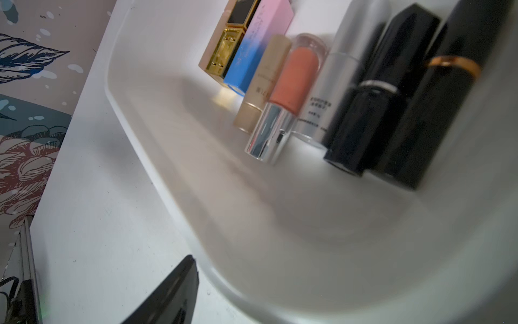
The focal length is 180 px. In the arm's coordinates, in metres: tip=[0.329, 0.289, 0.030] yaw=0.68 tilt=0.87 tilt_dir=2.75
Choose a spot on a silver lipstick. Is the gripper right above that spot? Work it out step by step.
Silver lipstick: at (367, 15)
Where the gripper would land: (276, 256)
Gap right in the picture ~ 0.066 m
Gap up in the picture ~ 0.119 m
Picture right, in the arm's axes = (cos(yaw), sin(yaw)) = (cos(0.68), sin(0.68)) = (0.778, 0.629)
Picture up, in the arm's axes = (-sin(yaw), cos(yaw)) = (-0.629, 0.778)
Move = gap right * picture right + gap up * picture up = 0.066 * (0.778, 0.629) + 0.119 * (-0.629, 0.778) = (-0.024, 0.134) m
Target = tip + move = (0.329, 0.289) + (-0.024, 0.134) = (0.305, 0.423) m
Distance to move = sqrt((-0.024)**2 + 0.134**2) = 0.136 m
Lined up (within 0.02 m)? 0.136 >= 0.02, so no
